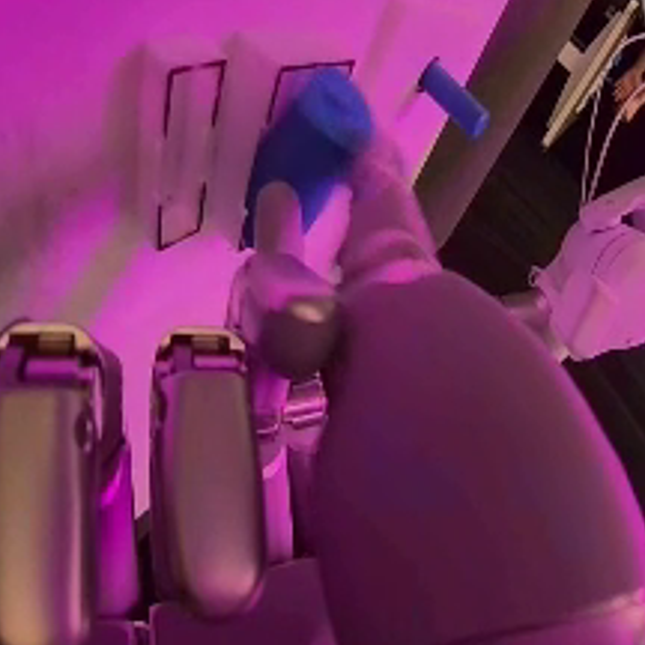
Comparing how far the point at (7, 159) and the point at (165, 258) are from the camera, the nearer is the point at (7, 159).
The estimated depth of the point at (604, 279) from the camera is 26.8 centimeters.
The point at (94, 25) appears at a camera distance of 7.8 centimeters.
